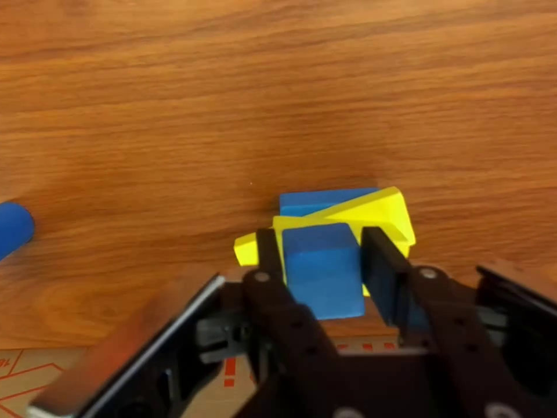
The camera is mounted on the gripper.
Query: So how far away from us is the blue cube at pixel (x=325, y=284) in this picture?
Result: Approximately 17 cm.
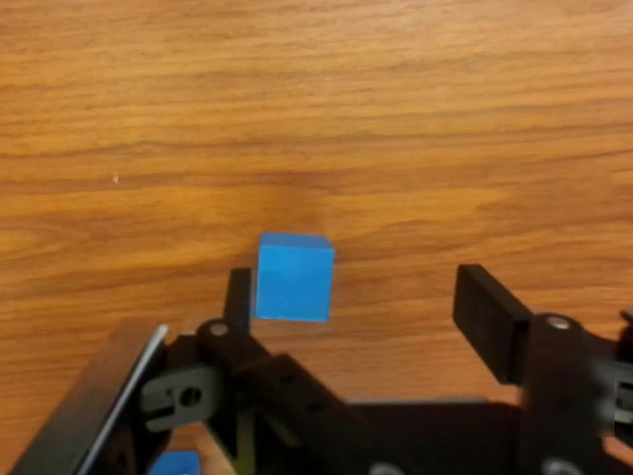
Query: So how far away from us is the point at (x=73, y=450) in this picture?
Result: Approximately 8 cm.
